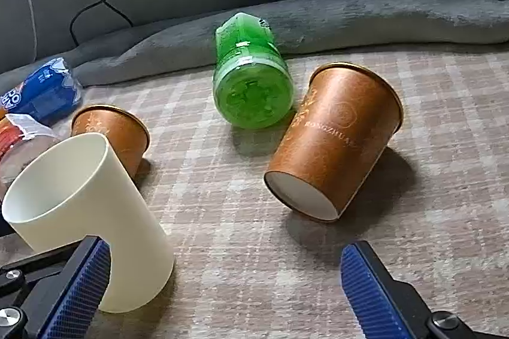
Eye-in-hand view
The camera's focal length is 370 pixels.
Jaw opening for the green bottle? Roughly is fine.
It measures about 6 cm.

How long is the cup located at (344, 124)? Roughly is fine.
around 10 cm

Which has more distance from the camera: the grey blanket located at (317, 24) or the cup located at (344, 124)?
The farther one is the grey blanket.

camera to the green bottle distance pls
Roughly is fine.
28 cm or so.

